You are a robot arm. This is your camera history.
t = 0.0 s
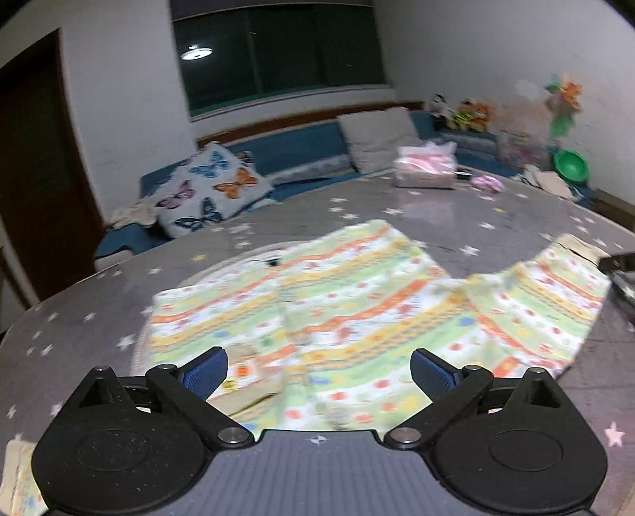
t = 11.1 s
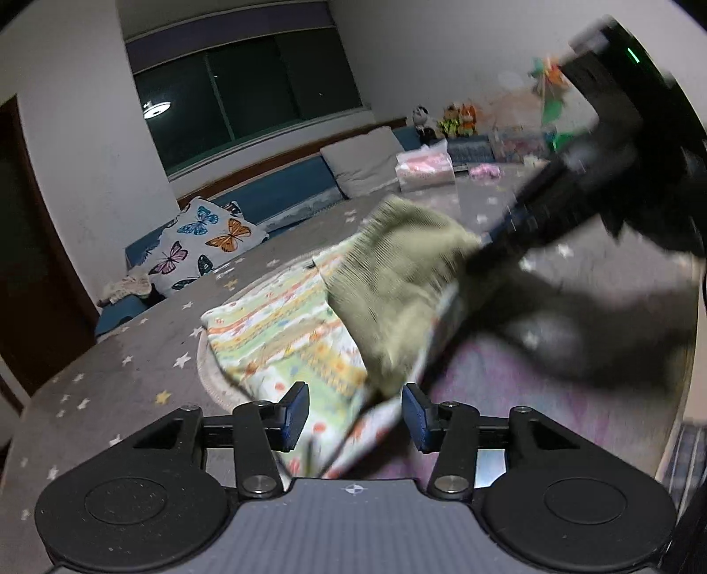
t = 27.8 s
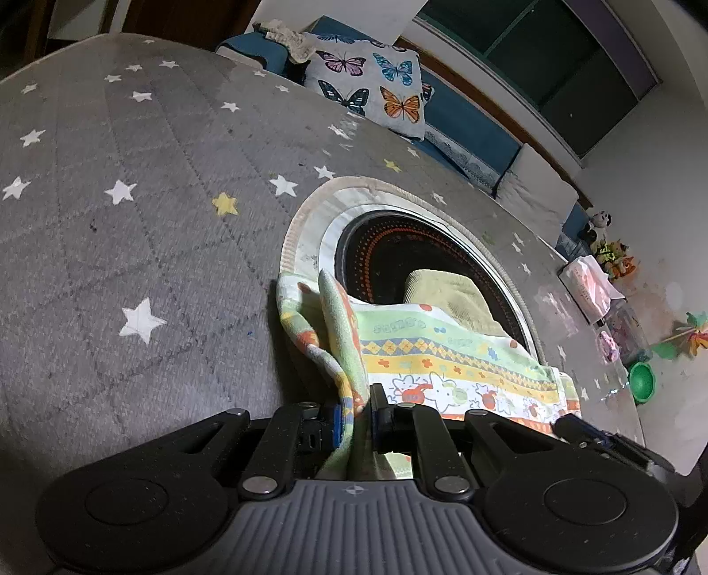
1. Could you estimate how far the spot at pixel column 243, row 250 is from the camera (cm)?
~19.5cm
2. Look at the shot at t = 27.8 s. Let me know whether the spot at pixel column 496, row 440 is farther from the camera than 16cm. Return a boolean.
False
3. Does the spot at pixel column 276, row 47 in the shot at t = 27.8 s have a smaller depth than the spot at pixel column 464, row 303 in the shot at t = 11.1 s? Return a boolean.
False
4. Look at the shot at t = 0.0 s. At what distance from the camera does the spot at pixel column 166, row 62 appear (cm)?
~130.0cm
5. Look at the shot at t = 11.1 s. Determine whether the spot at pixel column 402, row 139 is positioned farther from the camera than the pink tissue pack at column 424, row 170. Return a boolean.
True
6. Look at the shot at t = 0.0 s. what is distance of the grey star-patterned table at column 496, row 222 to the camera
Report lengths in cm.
~38.2cm
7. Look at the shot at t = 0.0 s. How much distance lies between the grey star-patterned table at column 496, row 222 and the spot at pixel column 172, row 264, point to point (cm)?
~51.1cm
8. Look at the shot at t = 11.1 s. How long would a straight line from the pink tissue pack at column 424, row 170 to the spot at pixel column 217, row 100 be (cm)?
~244.3cm
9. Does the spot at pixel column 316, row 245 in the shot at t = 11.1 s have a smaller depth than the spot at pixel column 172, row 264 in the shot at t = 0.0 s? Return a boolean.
False
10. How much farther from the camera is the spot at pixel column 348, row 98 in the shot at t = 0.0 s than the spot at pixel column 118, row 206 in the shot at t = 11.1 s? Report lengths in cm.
89.0cm
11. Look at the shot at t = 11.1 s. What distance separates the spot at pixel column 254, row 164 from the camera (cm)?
~209.8cm
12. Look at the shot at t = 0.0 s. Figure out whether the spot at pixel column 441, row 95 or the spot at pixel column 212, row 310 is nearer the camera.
The spot at pixel column 212, row 310
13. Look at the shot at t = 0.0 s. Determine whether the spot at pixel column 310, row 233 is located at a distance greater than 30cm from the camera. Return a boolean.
True
